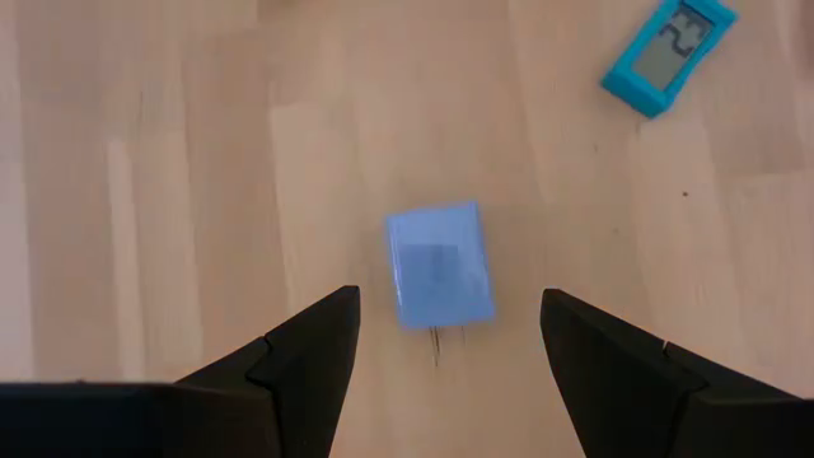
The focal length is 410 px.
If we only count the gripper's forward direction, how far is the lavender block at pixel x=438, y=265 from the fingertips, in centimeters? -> 6.7
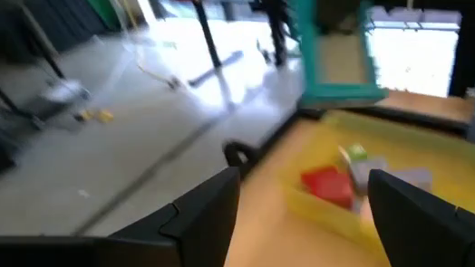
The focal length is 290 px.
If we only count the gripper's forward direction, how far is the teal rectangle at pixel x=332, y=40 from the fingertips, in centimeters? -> 3.9
